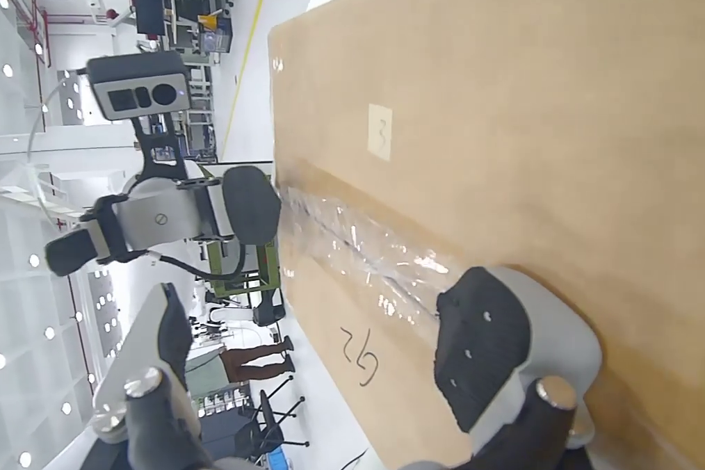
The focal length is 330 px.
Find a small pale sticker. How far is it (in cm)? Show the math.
Position in the image: (378, 116)
Edges: (379, 157), (380, 105)
Span in pixels = sqrt((380 - 379)**2 + (157 - 105)**2) = 52 px
True span ~ 2.1 cm
Depth = focal length * true span / span in pixels = 330 * 2.1 / 52 = 13.3 cm
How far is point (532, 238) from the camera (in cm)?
8.9
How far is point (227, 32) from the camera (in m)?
3.879
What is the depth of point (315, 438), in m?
3.191
